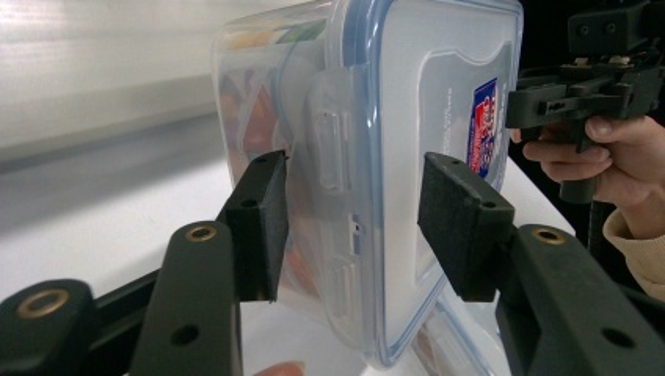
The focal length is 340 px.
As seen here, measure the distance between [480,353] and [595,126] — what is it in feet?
0.551

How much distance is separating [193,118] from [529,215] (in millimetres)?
397

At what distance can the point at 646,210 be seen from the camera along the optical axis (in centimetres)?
30.1

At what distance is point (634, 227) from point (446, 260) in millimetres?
339

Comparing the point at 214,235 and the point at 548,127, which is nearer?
the point at 214,235

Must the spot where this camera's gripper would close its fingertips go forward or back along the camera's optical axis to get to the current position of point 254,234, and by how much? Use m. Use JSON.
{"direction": "back", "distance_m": 0.025}

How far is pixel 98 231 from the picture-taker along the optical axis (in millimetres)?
166

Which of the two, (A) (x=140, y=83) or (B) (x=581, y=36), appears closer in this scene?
(A) (x=140, y=83)

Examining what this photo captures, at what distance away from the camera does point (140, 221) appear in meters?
0.179

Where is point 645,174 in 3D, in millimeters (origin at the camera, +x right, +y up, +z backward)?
(254, 11, -274)

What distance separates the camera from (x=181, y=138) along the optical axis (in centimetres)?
22.0

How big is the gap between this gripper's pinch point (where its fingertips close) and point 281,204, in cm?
2.3

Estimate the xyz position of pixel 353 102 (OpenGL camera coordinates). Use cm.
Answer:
(0.6, 2.5, -9.9)

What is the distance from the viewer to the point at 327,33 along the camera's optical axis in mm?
99

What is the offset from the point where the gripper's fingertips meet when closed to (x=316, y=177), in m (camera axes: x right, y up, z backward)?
(-0.011, -0.001, -0.013)

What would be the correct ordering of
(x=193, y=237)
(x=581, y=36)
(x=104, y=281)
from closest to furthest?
(x=193, y=237) < (x=104, y=281) < (x=581, y=36)

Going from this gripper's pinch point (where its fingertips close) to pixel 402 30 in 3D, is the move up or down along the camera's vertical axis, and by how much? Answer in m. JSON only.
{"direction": "up", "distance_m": 0.046}

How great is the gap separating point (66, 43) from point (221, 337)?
0.750 ft

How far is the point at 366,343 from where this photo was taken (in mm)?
136

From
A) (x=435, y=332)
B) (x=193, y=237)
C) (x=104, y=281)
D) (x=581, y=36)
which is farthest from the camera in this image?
(x=581, y=36)

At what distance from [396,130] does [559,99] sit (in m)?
0.162

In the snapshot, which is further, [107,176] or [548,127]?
[548,127]

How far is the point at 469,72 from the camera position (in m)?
0.186

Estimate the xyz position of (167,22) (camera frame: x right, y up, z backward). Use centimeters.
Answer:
(-12.3, 12.3, -25.1)

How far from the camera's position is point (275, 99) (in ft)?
0.416

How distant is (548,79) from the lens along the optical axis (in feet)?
0.877

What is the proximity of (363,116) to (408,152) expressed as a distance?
0.129ft
